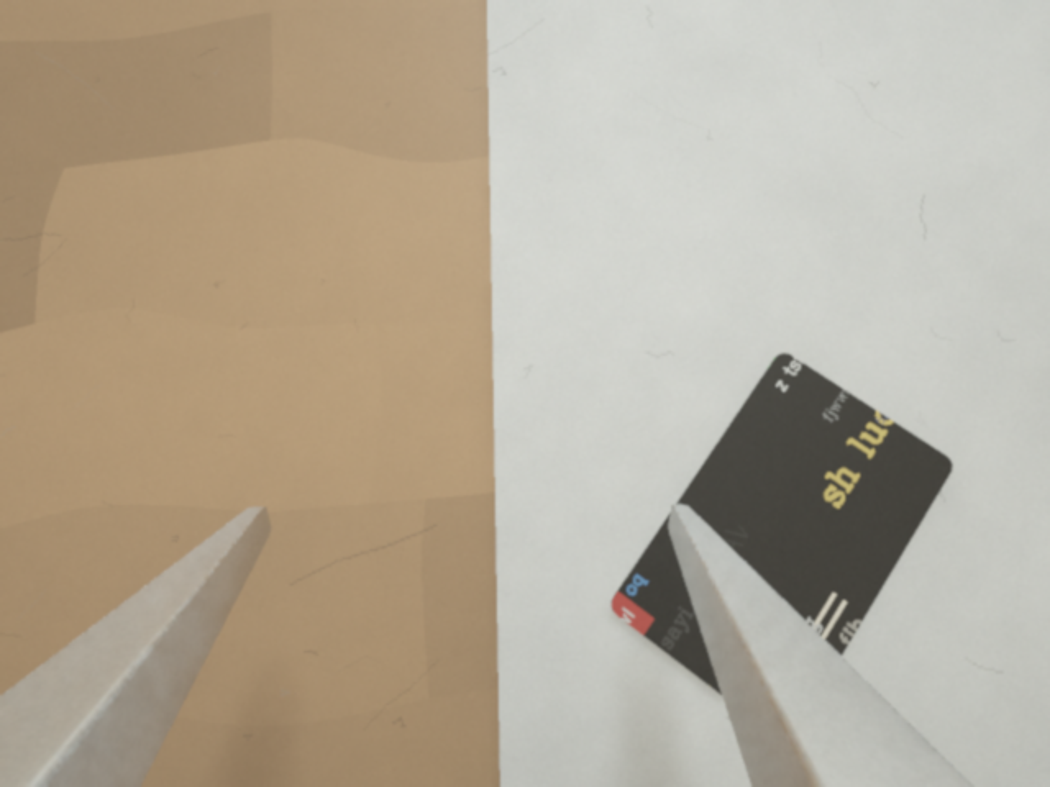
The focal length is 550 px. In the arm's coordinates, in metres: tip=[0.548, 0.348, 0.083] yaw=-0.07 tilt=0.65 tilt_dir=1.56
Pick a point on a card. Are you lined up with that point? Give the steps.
Card: at (794, 510)
Where the gripper would land if lowered straight down: (484, 514)
Gap right in the image ≈ 0.083 m
Gap up in the image ≈ 0.001 m
Image right, in the arm's axes = (cos(yaw), sin(yaw)) = (cos(-0.07), sin(-0.07)) = (0.998, -0.070)
Image up, in the arm's axes = (-sin(yaw), cos(yaw)) = (0.070, 0.998)
Move = gap right * image right + gap up * image up = 0.083 * (0.998, -0.070) + 0.001 * (0.070, 0.998) = (0.083, -0.005) m
New position = tip + move = (0.548, 0.348) + (0.083, -0.005) = (0.631, 0.343) m
Distance to move = sqrt(0.083^2 + (-0.005)^2) = 0.083 m
Lined up (within 0.02 m)? 0.083 >= 0.02, so no
